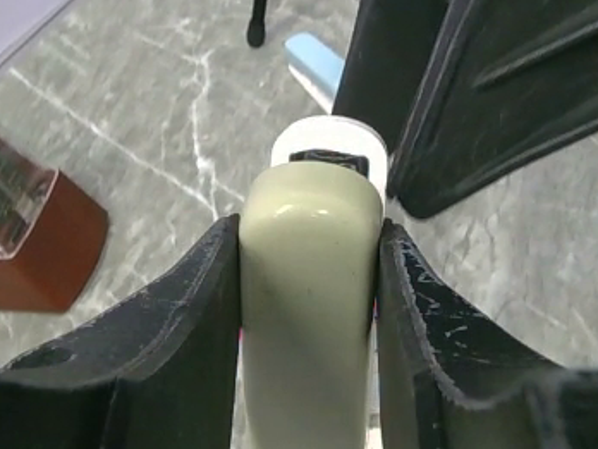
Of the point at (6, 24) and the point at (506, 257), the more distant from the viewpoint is the point at (6, 24).
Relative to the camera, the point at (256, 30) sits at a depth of 25.3 in.
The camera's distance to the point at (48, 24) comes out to 29.1 in.
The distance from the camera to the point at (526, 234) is 18.9 in.
